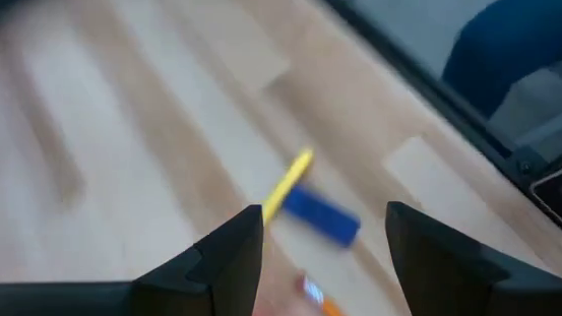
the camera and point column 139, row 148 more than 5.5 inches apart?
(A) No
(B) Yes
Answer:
(B) Yes
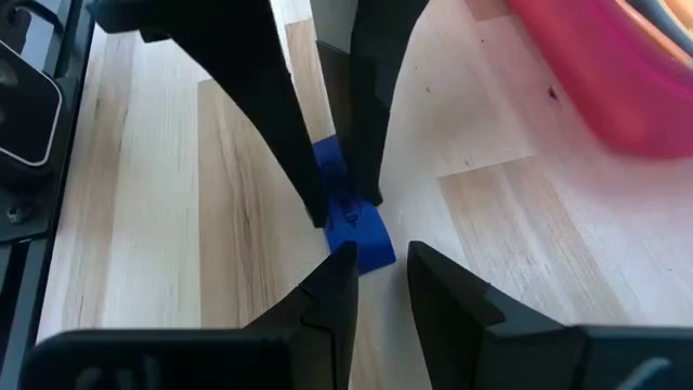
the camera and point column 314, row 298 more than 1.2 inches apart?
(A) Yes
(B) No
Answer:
(A) Yes
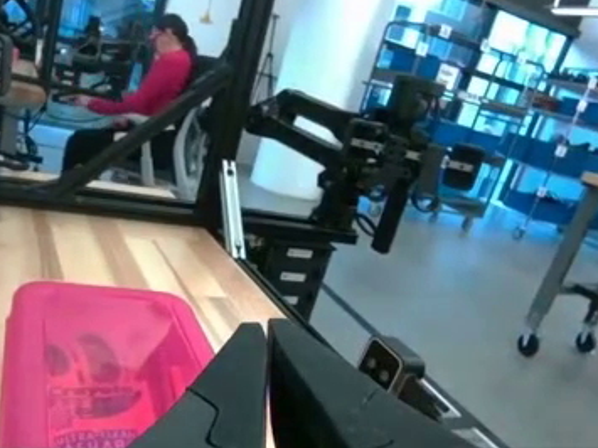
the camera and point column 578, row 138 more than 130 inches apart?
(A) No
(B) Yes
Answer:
(B) Yes
